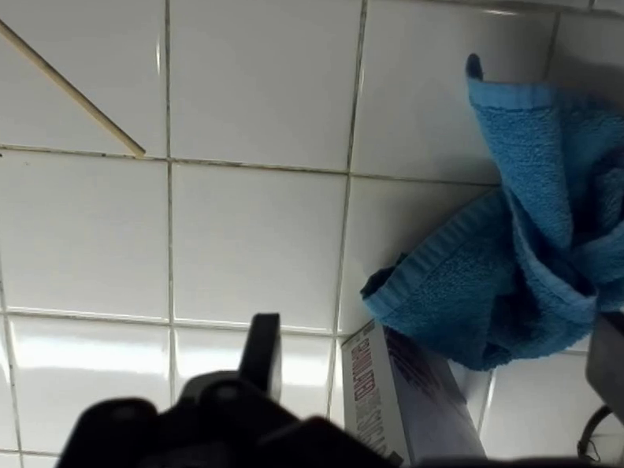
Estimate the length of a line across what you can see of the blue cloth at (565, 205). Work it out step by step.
Actual size ≈ 16.4 cm
Endpoints: (491, 367), (611, 107)
Apparent size = √((611 − 491)² + (367 − 107)²) = 286 px
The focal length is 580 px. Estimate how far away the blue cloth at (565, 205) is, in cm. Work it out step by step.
Depth = focal length × actual size ÷ apparent size = 580 × 16.4 ÷ 286 = 33.3 cm
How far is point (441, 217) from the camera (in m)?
0.368
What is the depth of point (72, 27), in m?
0.333
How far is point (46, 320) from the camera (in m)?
0.392
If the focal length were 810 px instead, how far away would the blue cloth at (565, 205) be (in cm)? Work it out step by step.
Depth = focal length × actual size ÷ apparent size = 810 × 16.4 ÷ 286 = 46.4 cm
